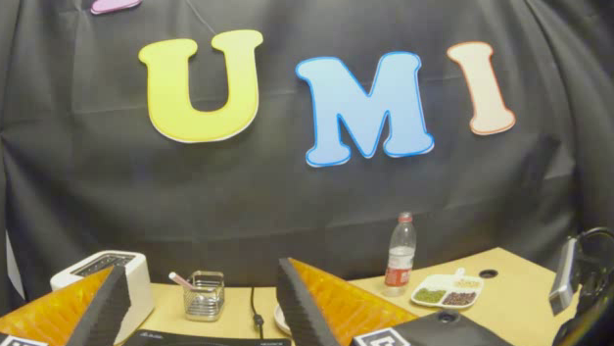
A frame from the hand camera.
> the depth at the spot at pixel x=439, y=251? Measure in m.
~0.888 metres
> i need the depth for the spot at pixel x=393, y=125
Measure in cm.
~86.3 centimetres
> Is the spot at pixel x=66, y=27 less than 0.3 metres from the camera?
No
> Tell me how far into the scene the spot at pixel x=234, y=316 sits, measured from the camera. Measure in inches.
~26.1 inches
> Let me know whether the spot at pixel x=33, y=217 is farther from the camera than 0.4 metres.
Yes
